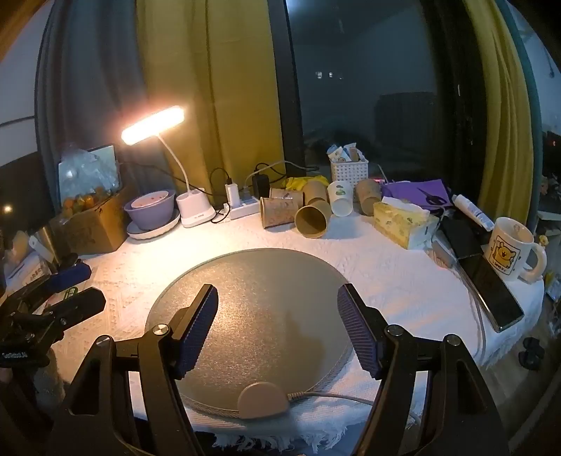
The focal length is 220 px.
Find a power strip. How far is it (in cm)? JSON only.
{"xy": [250, 206], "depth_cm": 58.2}
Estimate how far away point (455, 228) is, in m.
0.342
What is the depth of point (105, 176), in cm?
49.0
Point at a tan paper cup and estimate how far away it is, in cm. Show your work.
Pixel: (312, 219)
Opposite edges: (296, 213), (328, 223)
Size in the image = √((328 − 296)² + (223 − 213)²) = 34 px
True size ≈ 7.6 cm
Depth = focal length × true size / size in the image = 220 × 7.6 / 34 = 49.2 cm
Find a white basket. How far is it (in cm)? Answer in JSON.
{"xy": [353, 171], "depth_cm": 53.9}
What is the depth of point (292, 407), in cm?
16.2
